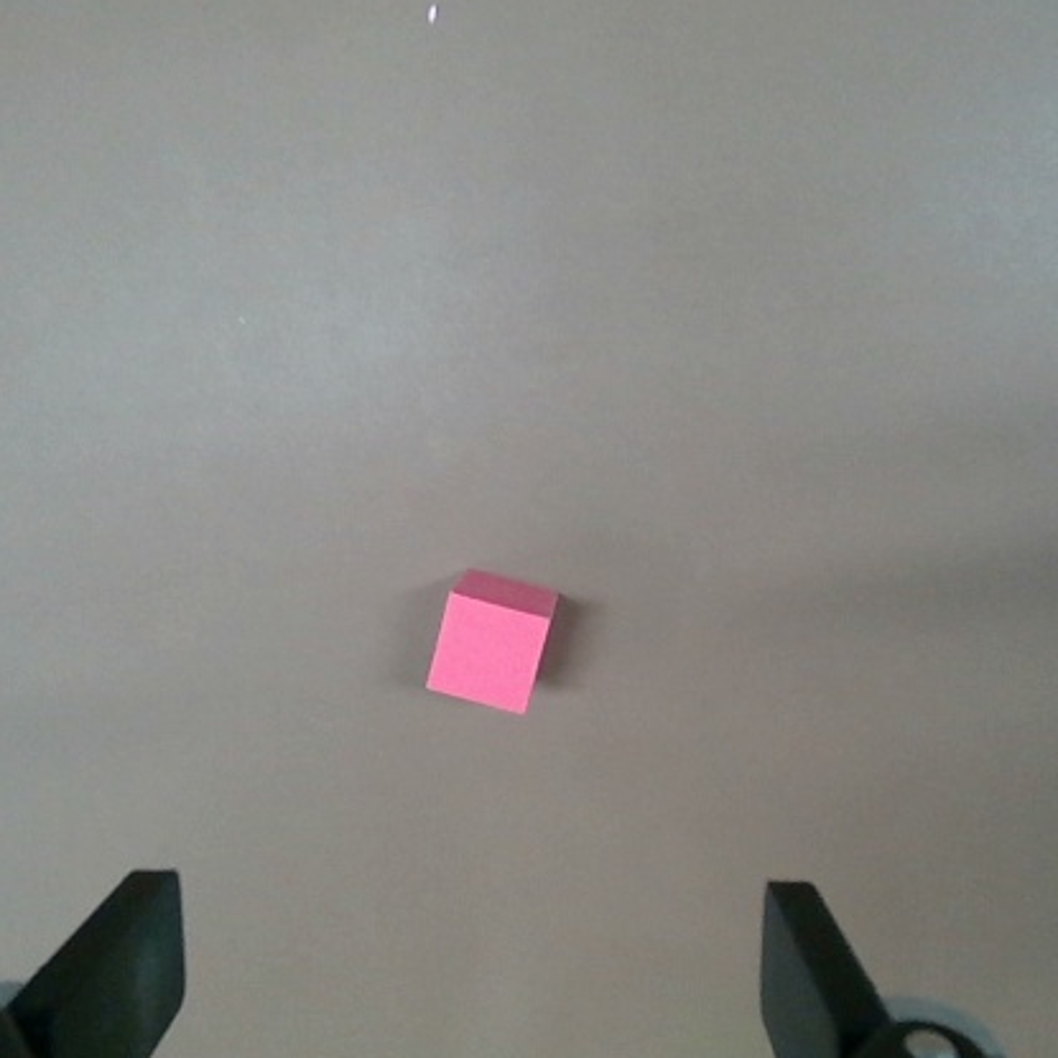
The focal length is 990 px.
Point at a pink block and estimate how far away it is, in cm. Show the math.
Pixel: (495, 618)
Edge pixels: (474, 702), (508, 579)
Span in the image = √((508 − 474)² + (702 − 579)²) = 128 px
Actual span ≈ 7.6 cm
Distance = focal length × actual span ÷ span in the image = 990 × 7.6 ÷ 128 = 58.8 cm
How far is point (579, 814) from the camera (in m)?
0.64
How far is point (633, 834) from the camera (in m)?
0.64
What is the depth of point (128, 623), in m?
0.65
